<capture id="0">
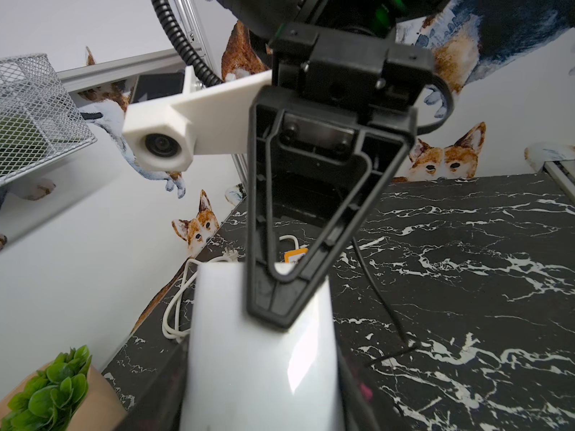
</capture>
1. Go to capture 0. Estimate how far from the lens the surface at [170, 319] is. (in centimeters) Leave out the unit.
45.7
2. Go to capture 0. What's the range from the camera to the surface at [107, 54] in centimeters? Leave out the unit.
44.5
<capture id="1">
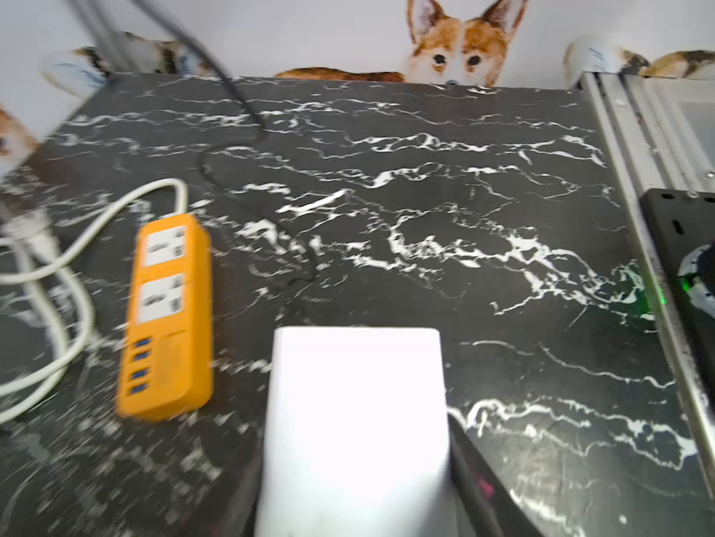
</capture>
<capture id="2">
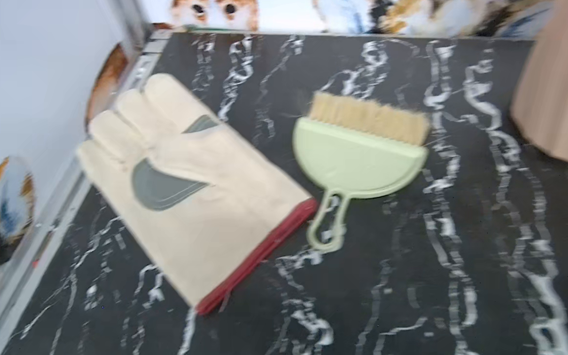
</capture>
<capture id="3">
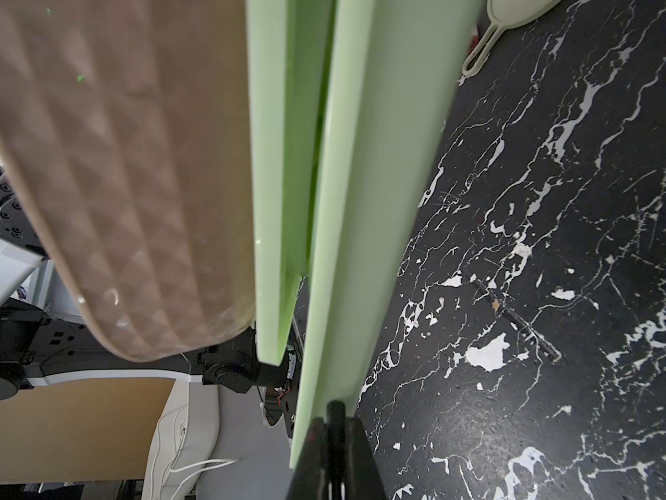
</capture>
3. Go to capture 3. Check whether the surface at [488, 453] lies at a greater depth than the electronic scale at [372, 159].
Yes.
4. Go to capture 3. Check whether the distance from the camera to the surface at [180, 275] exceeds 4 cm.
Yes.
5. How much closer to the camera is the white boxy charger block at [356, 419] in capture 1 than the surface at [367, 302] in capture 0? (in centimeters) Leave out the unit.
32.0
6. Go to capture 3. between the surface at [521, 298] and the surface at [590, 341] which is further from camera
surface at [521, 298]
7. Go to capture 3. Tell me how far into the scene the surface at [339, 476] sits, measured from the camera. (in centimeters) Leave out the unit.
7.2
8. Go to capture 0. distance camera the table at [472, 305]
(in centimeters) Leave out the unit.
35.4
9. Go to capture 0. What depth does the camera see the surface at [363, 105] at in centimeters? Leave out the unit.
9.1
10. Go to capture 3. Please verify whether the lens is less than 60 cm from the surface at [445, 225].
Yes.
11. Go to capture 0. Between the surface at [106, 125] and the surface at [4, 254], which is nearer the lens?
surface at [4, 254]
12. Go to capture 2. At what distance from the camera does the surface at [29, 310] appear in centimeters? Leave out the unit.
24.8
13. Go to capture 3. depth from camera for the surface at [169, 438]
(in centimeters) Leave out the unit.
78.5
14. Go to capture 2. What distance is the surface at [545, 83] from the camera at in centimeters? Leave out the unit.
28.1
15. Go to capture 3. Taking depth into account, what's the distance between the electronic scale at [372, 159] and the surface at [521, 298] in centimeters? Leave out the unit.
25.7
